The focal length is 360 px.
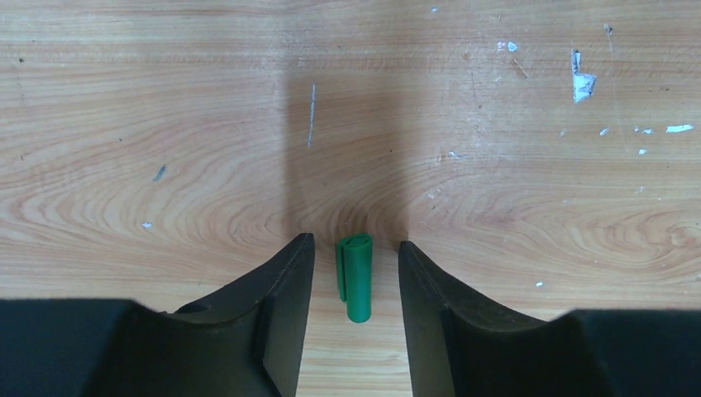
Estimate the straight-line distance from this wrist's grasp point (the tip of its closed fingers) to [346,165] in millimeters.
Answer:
36

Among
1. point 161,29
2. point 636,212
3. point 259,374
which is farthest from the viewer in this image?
point 636,212

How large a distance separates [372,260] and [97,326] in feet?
0.414

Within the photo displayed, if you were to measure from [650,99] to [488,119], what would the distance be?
56mm

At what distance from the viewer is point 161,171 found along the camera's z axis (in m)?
0.138

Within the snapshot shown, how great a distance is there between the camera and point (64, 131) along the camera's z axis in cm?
13.1

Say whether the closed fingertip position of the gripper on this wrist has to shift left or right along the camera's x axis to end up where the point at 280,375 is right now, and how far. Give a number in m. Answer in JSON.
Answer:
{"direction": "left", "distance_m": 0.018}

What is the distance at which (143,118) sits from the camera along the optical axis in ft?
0.421

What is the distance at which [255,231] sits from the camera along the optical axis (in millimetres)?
149

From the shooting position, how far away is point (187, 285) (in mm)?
163

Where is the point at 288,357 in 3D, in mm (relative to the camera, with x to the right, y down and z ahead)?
(-18, 42, 96)

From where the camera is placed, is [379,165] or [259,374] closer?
[259,374]

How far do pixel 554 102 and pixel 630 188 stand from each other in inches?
1.97

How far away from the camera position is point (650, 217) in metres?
0.143

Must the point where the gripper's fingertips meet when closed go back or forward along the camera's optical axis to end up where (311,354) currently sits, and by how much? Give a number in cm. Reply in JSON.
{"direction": "forward", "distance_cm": 3.2}

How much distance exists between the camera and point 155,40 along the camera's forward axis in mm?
116

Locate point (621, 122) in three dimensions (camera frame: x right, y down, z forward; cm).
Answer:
(9.5, -2.8, 12.6)

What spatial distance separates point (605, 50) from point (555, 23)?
0.020 metres

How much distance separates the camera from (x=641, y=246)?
15.0 cm

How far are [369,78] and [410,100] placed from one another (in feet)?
0.053

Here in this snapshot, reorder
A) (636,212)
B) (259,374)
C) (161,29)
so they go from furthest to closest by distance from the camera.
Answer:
1. (636,212)
2. (161,29)
3. (259,374)

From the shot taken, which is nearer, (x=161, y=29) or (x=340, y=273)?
(x=161, y=29)

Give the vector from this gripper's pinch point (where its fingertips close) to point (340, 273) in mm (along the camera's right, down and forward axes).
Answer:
(-6, 12, 2)

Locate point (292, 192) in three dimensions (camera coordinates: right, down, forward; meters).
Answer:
(-0.025, -0.004, 0.141)

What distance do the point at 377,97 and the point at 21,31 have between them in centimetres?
11.9

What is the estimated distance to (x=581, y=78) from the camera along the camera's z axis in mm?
120

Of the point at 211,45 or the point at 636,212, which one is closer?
the point at 211,45
